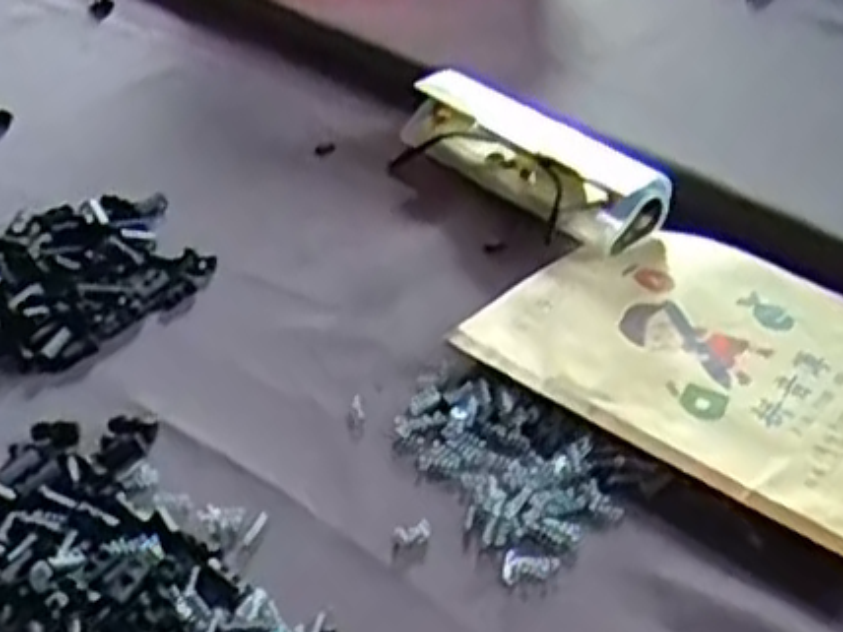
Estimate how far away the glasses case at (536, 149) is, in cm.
60.2
